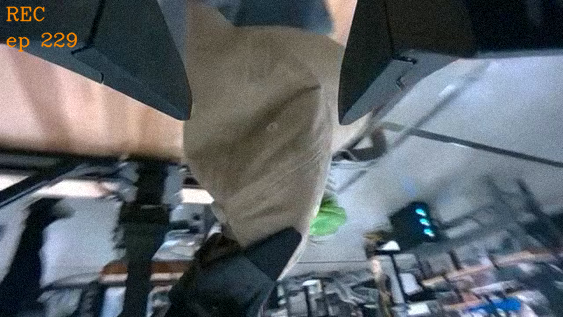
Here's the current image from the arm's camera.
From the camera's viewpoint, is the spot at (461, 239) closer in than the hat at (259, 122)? No
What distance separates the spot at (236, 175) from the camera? About 192 millimeters
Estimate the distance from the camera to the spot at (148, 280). About 486 millimeters
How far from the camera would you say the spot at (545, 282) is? About 2669 millimeters
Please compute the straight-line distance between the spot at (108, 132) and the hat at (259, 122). About 439 millimeters
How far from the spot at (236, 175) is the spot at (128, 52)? About 126 millimeters
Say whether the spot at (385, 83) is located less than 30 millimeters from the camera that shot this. No
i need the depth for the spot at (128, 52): About 73 millimeters
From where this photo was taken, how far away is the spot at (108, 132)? About 523 millimeters
